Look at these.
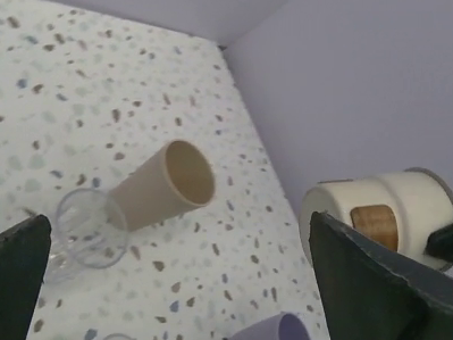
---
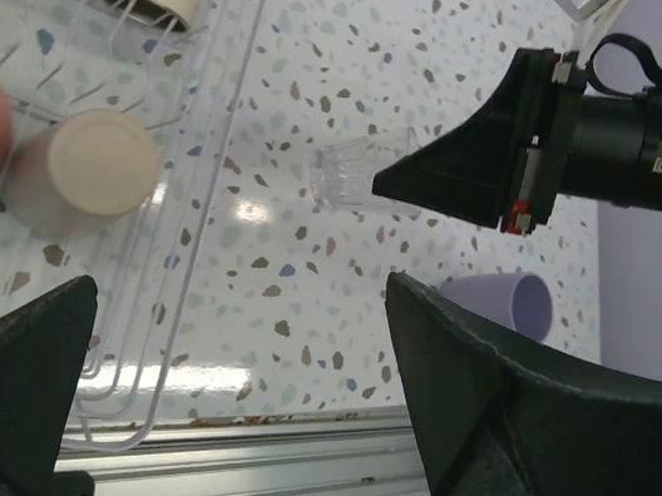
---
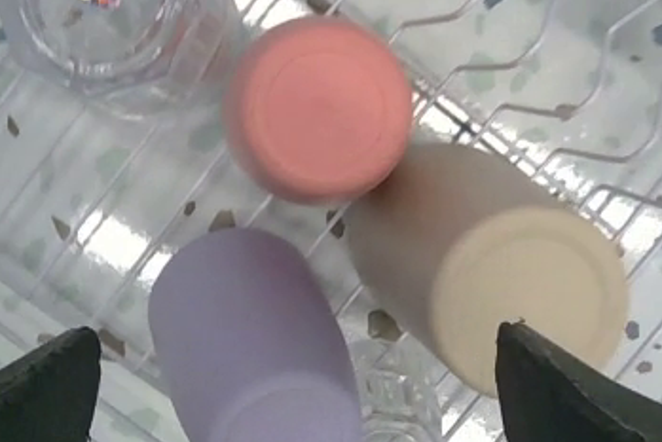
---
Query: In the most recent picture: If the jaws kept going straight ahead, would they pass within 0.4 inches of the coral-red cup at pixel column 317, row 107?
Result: no
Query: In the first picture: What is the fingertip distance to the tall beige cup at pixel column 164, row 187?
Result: ~13.7 inches
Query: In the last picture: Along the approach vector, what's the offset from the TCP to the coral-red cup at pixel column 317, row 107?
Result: ~3.7 inches
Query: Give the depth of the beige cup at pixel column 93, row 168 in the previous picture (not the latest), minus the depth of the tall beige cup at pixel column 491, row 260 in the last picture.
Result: 1.9 inches
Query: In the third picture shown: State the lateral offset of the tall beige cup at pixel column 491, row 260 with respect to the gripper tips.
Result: right by 2.1 inches
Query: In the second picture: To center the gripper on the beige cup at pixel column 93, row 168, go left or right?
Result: left
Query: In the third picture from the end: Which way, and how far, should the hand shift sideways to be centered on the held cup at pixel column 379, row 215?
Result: right by 4.6 inches
